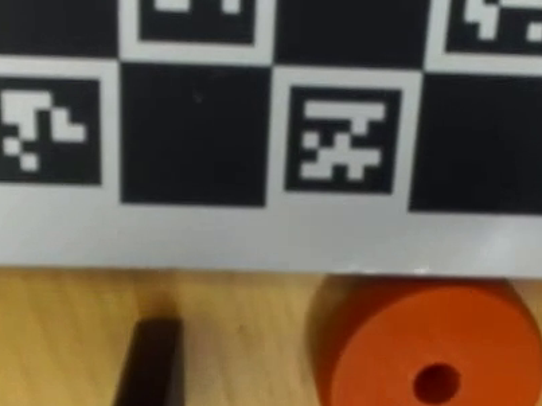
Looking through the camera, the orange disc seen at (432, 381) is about 0.16 metres away.
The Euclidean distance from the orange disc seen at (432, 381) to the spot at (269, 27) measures 0.07 metres.
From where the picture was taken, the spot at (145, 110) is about 0.13 metres away.
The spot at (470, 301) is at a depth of 0.15 metres.
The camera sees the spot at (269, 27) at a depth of 0.13 metres.
